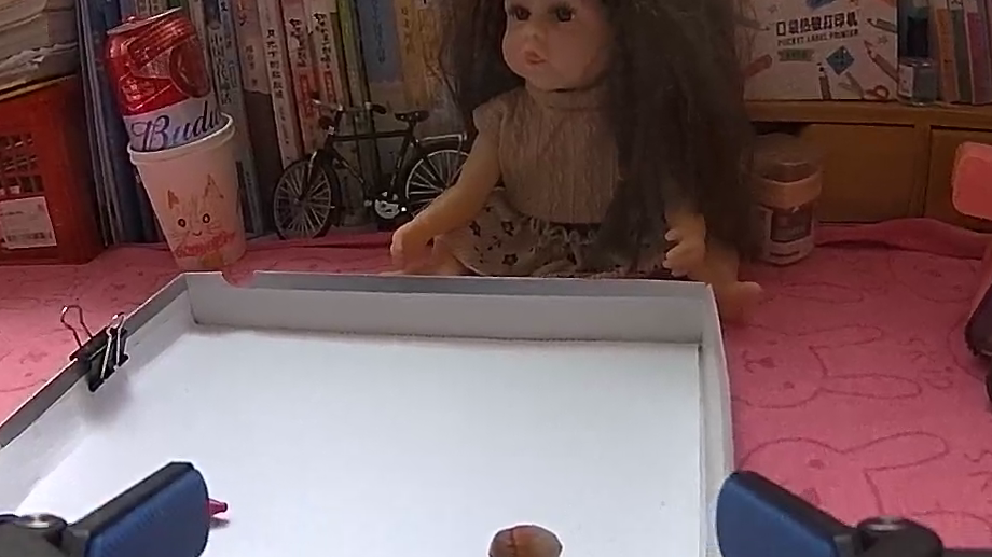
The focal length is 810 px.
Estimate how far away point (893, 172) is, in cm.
49.3
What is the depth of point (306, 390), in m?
0.39
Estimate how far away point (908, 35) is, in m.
0.47
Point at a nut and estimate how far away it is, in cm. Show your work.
Pixel: (526, 549)
Endpoints: (488, 553), (562, 553)
Apparent size = 562 - 488 = 74 px
Actual size ≈ 2.5 cm
Distance from the camera = focal length * actual size / apparent size = 810 * 2.5 / 74 = 27.4 cm
